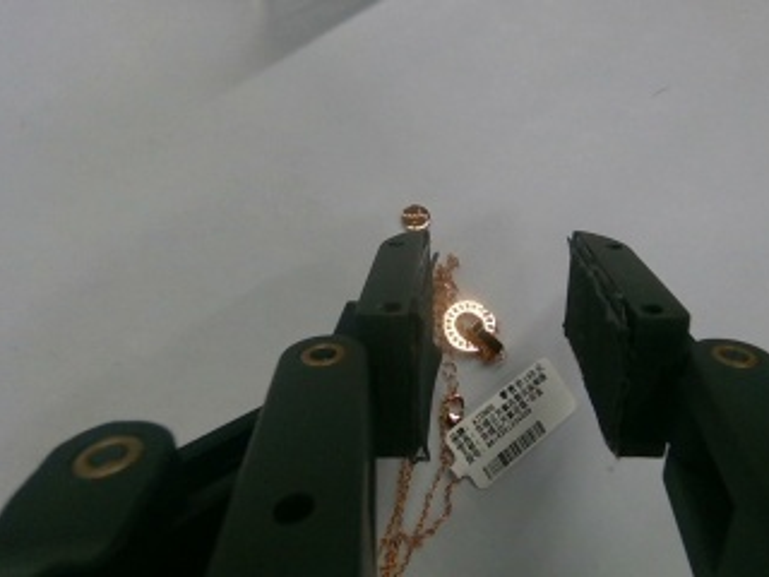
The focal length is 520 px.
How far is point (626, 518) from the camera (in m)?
0.117
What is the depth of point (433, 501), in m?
0.110
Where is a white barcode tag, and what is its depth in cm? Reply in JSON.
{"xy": [510, 421], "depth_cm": 11.8}
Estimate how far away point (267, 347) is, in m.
0.114
